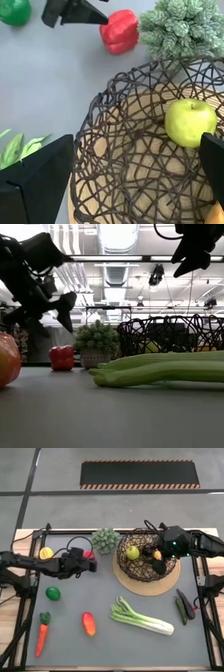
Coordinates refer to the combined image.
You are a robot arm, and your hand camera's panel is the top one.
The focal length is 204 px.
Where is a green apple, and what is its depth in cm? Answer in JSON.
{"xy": [191, 122], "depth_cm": 27.8}
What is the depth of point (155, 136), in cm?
34.8
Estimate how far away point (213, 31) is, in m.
0.29
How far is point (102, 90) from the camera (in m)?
0.40
